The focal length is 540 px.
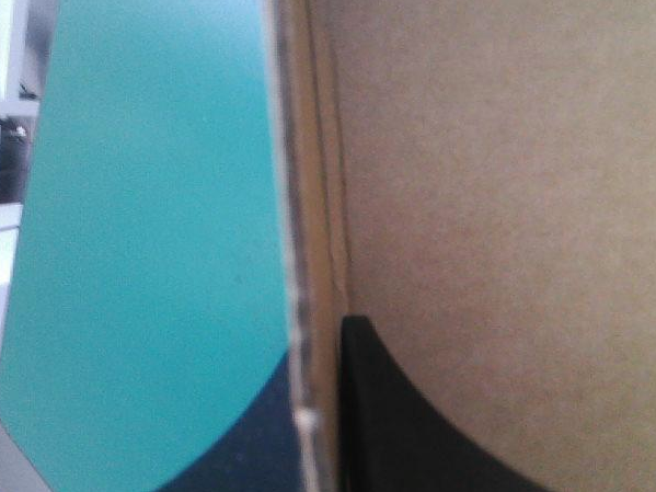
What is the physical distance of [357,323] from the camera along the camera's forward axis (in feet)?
0.371

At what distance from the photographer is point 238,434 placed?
0.253ft

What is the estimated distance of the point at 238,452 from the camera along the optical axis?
0.072 m

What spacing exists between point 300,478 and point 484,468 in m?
0.022

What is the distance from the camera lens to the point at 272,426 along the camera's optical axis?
78 mm

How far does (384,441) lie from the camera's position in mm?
73

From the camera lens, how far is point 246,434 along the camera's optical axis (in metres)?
0.077

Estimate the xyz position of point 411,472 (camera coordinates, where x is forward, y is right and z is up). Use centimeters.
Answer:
(6.5, 1.0, -2.6)

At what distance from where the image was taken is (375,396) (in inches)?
3.35

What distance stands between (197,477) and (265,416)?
1.6cm

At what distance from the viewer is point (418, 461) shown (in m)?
0.068

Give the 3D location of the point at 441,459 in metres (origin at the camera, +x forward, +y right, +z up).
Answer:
(0.068, 0.014, -0.026)

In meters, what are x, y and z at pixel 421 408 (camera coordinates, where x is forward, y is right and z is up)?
(0.082, 0.014, -0.024)

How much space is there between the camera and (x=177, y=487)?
63 millimetres
